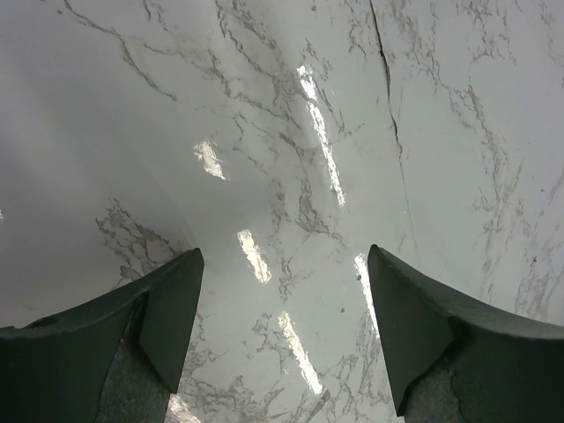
Operator: Say how far the surface at (353,116) is from the surface at (501,213). I need it in cm. A rough figure will do.
Robot: Around 20 centimetres.
Operator: What is the depth value of the surface at (165,207) in cm? A rough figure will do.
Robot: Around 14 centimetres.
Operator: When you look at this photo, can you tell me which of the two, the surface at (393,234) or the surface at (85,404), is positioned farther away from the camera that took it?
Robot: The surface at (393,234).
